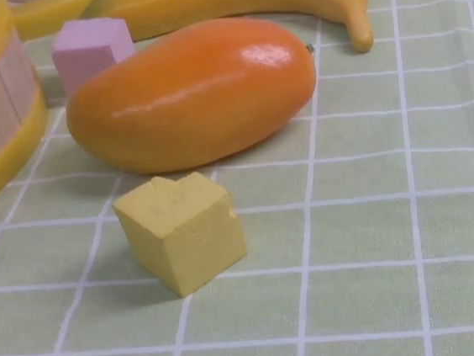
(1) What's the grasp width for the yellow cube in centimetres?
Solution: 4.9 centimetres
